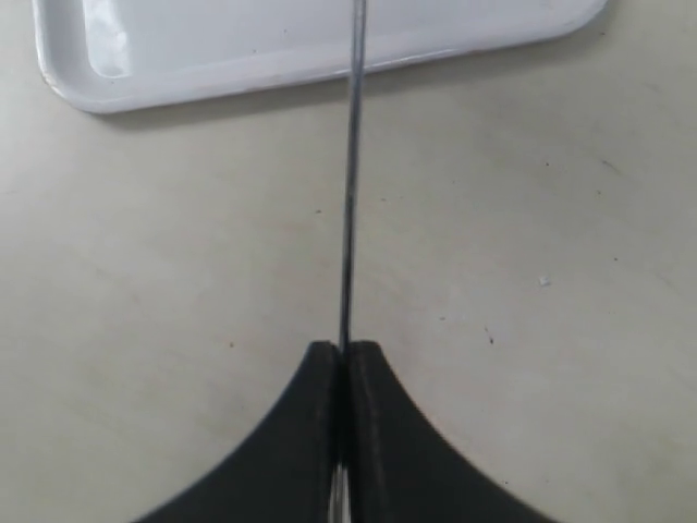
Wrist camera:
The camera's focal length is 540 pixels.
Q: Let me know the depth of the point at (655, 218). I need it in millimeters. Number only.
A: 235
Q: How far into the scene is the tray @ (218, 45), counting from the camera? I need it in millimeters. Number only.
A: 252
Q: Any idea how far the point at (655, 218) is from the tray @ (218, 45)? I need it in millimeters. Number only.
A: 211
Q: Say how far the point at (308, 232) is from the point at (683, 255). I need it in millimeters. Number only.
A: 162
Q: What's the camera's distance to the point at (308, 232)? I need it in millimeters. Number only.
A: 240
